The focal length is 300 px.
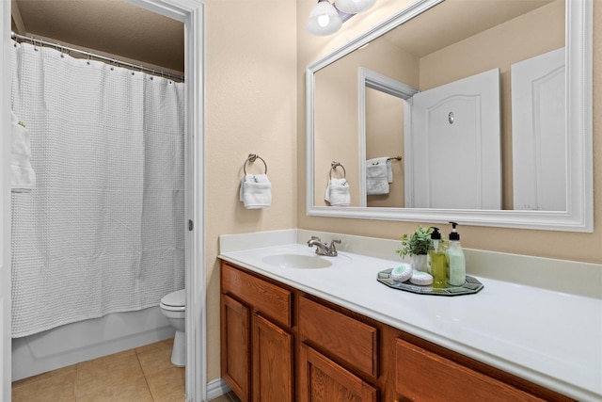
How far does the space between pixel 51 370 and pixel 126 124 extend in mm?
1709

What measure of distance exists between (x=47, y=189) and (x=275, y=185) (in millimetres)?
1453

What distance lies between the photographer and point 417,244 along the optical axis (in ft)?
3.52

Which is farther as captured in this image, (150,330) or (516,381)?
(150,330)

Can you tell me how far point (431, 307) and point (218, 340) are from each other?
4.16 feet

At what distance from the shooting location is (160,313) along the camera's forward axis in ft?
7.79

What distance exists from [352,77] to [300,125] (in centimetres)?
46

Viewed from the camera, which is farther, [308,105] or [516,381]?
[308,105]

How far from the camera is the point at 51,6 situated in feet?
6.69

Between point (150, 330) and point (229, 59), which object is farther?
point (150, 330)

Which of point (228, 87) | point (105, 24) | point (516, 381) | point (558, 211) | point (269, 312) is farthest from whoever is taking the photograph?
point (105, 24)

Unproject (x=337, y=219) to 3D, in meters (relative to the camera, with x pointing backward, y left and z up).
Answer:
(-1.72, -0.21, -0.11)

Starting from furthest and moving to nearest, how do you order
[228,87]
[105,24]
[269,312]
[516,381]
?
[105,24], [228,87], [269,312], [516,381]

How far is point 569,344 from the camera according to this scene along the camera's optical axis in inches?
23.3

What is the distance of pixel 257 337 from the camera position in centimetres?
134

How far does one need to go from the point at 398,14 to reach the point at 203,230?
140 centimetres

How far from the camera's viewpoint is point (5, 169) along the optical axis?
103 centimetres

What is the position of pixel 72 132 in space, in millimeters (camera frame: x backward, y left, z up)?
(-2035, 1539, 463)

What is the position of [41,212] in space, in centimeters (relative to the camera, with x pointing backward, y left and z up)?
(-190, 164, -7)

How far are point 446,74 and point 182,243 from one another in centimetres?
219

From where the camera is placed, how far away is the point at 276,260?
1616 mm

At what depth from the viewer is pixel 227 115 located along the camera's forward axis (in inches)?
66.1

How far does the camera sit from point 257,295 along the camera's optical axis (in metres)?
1.32
